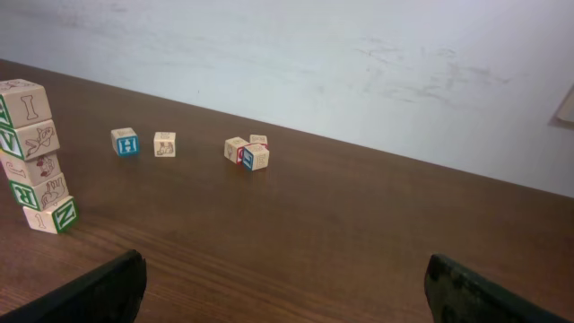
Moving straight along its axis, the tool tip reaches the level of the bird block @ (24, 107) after 6 inches.
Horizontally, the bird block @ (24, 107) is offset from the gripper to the left.
